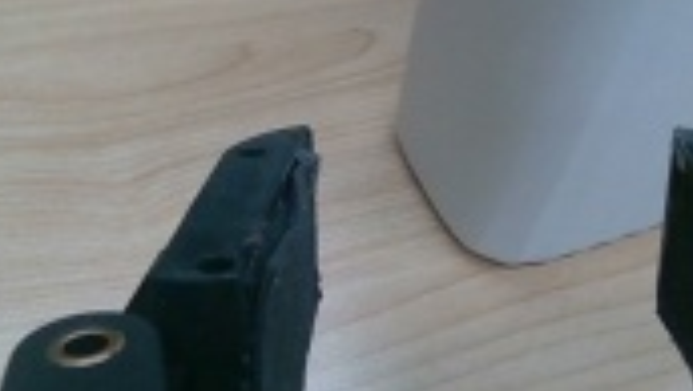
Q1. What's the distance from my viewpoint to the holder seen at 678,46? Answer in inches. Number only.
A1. 7.0

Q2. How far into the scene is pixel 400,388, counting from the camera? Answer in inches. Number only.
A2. 8.6

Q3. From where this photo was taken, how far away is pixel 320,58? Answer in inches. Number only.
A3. 11.3

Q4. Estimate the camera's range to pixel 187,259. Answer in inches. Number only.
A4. 3.0

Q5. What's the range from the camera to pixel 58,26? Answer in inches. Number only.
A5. 11.0

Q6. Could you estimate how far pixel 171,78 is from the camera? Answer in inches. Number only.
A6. 10.7

